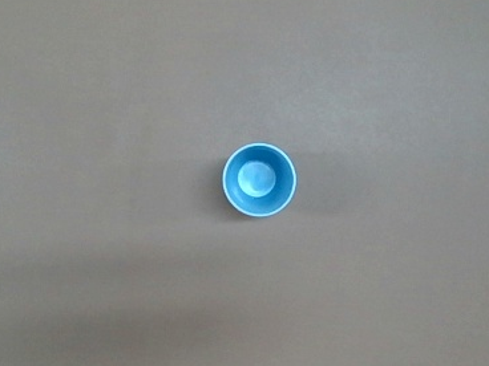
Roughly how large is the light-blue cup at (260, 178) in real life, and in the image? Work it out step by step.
Physical span ~ 8.6 cm
Opposite edges: (260, 143), (260, 216)
Span in pixels = 216 - 143 = 73 px
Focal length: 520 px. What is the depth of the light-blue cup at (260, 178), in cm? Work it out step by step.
Distance from the camera = focal length * physical span / span in pixels = 520 * 8.6 / 73 = 61.3 cm
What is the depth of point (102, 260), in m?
0.67
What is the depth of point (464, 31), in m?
0.63
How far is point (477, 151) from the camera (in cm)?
64.3
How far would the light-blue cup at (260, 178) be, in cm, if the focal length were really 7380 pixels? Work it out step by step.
Distance from the camera = focal length * physical span / span in pixels = 7380 * 8.6 / 73 = 869.4 cm
